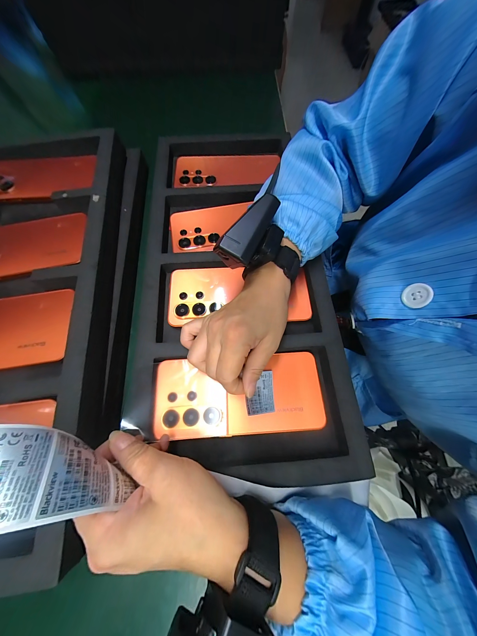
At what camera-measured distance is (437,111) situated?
0.491 feet

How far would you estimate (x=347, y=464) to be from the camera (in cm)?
18.7

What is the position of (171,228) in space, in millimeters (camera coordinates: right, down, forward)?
(-94, -126, 297)

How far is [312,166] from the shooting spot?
220 millimetres

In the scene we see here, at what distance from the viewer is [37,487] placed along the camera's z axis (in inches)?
4.12

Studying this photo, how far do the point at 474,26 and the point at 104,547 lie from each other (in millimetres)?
370

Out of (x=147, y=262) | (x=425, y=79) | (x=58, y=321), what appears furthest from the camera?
(x=147, y=262)

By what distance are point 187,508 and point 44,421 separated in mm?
140

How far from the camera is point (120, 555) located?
0.373 ft

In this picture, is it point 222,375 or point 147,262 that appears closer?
point 222,375

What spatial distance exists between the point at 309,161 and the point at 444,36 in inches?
4.12

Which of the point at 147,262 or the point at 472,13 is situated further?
the point at 147,262

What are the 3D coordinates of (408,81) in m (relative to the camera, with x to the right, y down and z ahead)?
(0.134, -0.185, 0.164)

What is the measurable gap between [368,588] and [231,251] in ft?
0.779

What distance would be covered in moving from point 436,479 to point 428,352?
0.309 m

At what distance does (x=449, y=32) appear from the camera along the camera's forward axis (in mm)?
137

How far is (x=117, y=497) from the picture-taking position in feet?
0.423

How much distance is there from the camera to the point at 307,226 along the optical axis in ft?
0.695

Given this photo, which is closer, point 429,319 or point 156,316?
point 429,319

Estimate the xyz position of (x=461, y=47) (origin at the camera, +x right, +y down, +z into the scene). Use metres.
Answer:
(0.140, -0.170, 0.132)

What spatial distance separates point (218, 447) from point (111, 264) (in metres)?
0.232

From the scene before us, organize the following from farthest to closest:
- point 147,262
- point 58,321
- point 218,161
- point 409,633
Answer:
point 218,161, point 147,262, point 58,321, point 409,633

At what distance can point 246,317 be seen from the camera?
0.584ft
